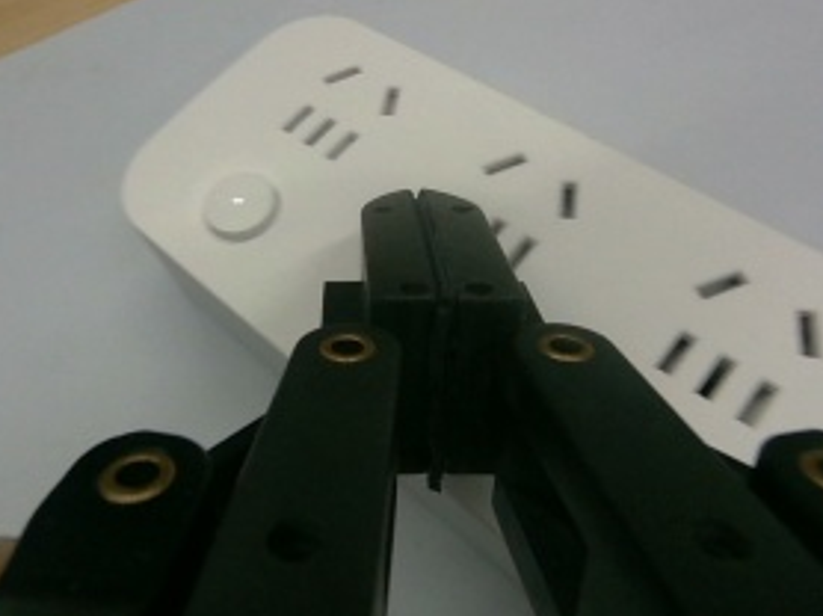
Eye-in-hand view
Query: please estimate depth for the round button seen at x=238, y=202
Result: 13.0 cm
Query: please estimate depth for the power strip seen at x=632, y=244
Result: 11.3 cm
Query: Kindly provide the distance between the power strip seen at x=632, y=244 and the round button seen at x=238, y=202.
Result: 7.5 cm
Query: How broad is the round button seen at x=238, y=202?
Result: 1.5 cm
